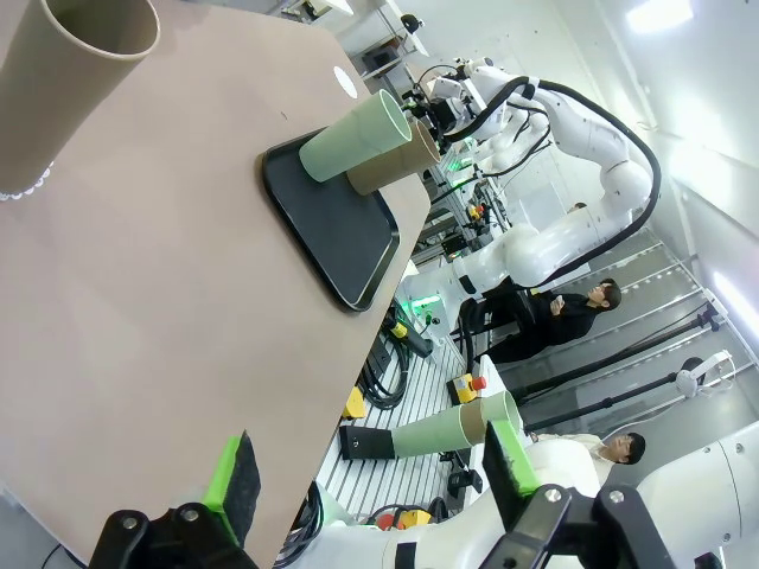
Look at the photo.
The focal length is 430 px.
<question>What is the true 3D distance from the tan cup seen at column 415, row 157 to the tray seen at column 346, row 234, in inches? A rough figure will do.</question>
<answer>7</answer>
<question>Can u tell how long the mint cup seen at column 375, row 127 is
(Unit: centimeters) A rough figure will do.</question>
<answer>17</answer>
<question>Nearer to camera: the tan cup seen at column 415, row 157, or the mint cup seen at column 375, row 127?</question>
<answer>mint cup</answer>
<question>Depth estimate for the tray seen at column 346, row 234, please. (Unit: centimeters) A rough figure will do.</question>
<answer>68</answer>
